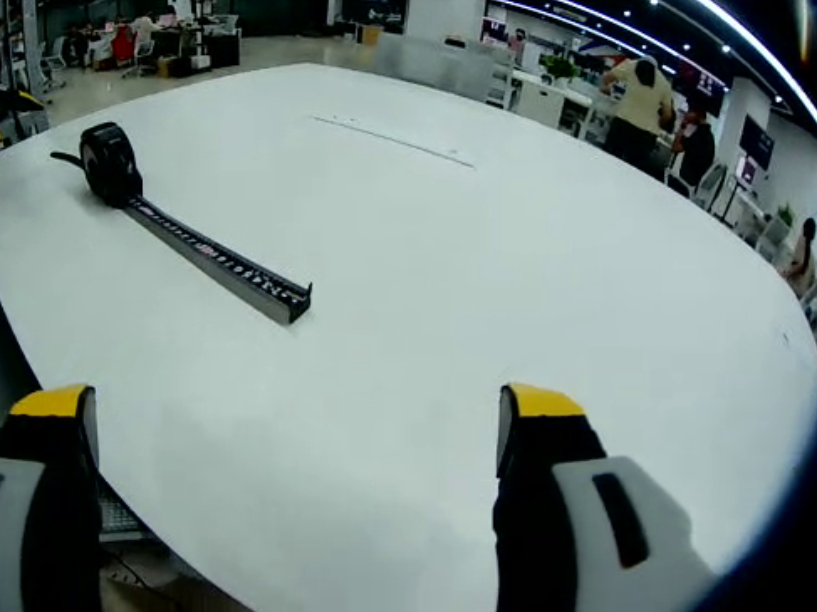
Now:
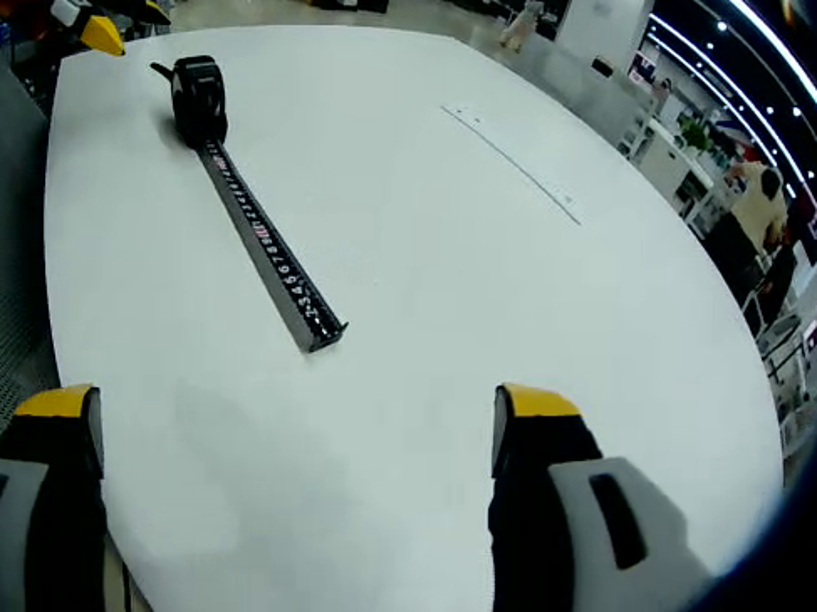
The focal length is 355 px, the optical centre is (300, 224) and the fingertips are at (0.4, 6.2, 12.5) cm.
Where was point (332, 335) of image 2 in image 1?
[302, 301]
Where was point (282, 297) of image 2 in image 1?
[245, 290]
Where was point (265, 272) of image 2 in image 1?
[222, 277]
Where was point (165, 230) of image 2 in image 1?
[117, 275]
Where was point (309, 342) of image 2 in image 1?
[286, 314]
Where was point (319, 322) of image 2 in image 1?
[287, 295]
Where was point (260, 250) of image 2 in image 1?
[211, 263]
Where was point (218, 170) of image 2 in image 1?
[147, 217]
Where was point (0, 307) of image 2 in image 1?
out of view
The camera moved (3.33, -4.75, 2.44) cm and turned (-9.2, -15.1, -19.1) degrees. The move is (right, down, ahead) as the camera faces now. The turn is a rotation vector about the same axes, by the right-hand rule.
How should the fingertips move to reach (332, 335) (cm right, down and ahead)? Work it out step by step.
Same point in image 1: (302, 301)
Lens distortion: small
Corrected for the turn = (302, 301) rotated by (9.2, 15.1, 19.1) degrees = (379, 257)
Parallax in y = 257 - 335 = -78 px
Pixels from centre = 257 - 224 = 33 px
Depth = (focal length · move down - pixels from centre · move ahead) / parallax = (355 · (-4.75) - 33 · 2.44) / (-78) = (-1686.25 - 80.52) / (-78) = -1766.77 / (-78) = 22.7 cm
Right of the camera ≈ 2.1 cm
Down from the camera ≈ 7.4 cm
From the fingertips = (right, down, depth) - fingertips = (2.1, 7.4, 22.7) - (0.4, 6.2, 12.5) = (1.7, 1.2, 10.2) cm
Between the fingers? no
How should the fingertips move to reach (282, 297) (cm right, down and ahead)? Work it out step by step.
Same point in image 1: (245, 290)
Lens distortion: small
Corrected for the turn = (245, 290) rotated by (9.2, 15.1, 19.1) degrees = (329, 227)
Parallax in y = 227 - 297 = -70 px
Pixels from centre = 227 - 224 = 3 px
Depth = (focal length · move down - pixels from centre · move ahead) / parallax = (355 · (-4.75) - 3 · 2.44) / (-70) = (-1686.25 - 7.32) / (-70) = -1693.57 / (-70) = 24.2 cm
Right of the camera = (x - centre x) · depth / focal length = (282 - 300) · 24.2 / 355 = -1.2 cm
Down from the camera = (y - centre y) · depth / focal length = (297 - 224) · 24.2 / 355 = 5.0 cm
From the fingertips = (right, down, depth) - fingertips = (-1.2, 5.0, 24.2) - (0.4, 6.2, 12.5) = (-1.6, -1.2, 11.7) cm
Between the fingers? no
